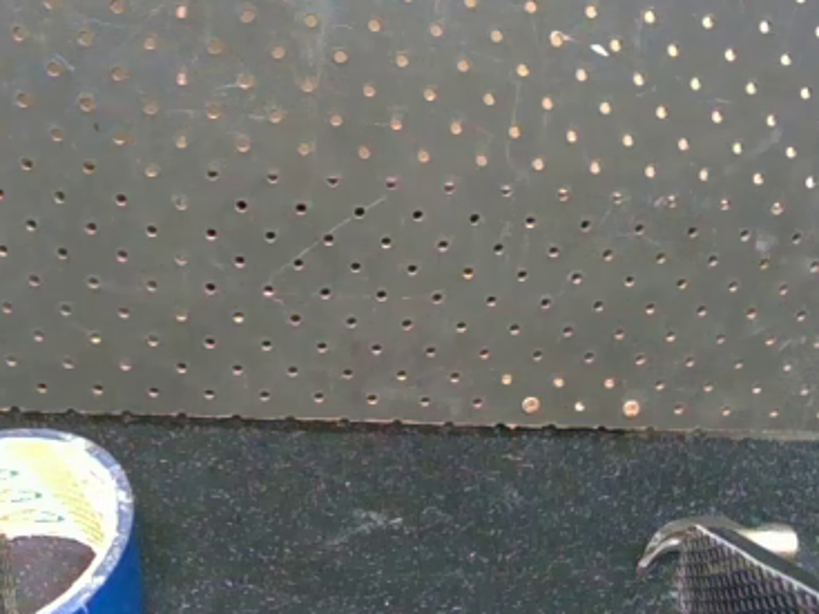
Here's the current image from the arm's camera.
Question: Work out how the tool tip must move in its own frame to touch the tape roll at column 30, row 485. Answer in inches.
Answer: Left: 4.7 inches / down: 4.3 inches / forward: 5.2 inches.

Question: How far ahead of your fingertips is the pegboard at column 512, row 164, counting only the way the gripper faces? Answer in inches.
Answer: 9.3 inches.

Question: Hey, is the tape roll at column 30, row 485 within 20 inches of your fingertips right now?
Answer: yes

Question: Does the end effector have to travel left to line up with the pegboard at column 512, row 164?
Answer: no

